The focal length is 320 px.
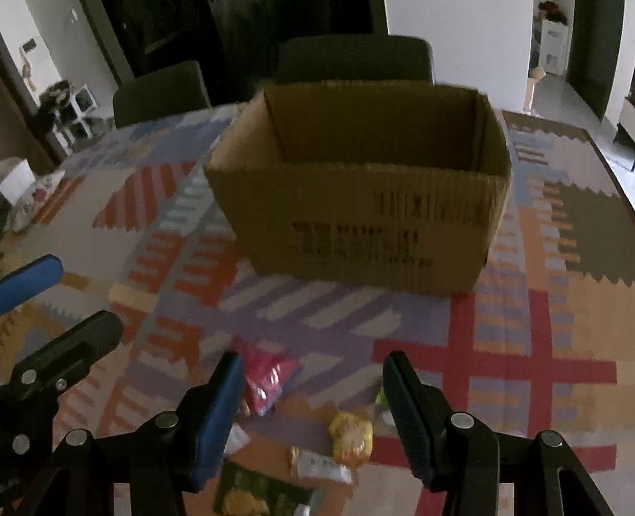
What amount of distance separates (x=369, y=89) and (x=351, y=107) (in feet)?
0.099

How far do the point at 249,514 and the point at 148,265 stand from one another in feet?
1.112

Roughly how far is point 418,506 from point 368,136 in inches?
14.27

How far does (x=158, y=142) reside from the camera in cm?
66.0

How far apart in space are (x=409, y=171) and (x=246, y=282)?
0.752 feet

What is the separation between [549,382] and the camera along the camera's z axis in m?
0.225

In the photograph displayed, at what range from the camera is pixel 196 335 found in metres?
0.324

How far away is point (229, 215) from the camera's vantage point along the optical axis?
11.12 inches

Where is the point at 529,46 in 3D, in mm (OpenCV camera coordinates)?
(860, -873, 888)

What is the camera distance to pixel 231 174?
23.7 cm

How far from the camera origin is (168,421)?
73 mm

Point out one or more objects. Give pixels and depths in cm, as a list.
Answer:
- pink packet [267, 373]: 26.0 cm
- small yellow snack packet [351, 434]: 22.6 cm

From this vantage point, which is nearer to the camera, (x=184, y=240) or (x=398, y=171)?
(x=398, y=171)

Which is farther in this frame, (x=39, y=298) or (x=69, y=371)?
(x=39, y=298)

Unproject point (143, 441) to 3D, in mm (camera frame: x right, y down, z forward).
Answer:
(-44, 46, 64)

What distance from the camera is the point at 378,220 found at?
0.238m

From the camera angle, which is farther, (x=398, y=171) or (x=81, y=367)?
(x=398, y=171)

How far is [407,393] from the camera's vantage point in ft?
0.302
